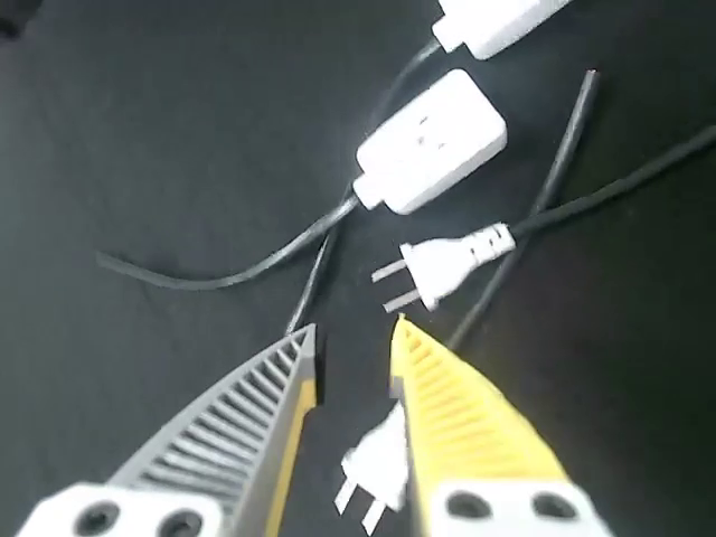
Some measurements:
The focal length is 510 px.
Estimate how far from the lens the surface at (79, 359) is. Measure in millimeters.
243 mm
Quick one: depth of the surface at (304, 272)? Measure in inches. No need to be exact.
8 in
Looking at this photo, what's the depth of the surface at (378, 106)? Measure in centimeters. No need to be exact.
20 cm
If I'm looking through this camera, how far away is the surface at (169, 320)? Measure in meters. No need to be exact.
0.23 m
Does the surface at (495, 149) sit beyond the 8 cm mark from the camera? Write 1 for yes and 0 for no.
1
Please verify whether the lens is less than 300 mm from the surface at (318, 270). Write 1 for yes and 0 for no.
1
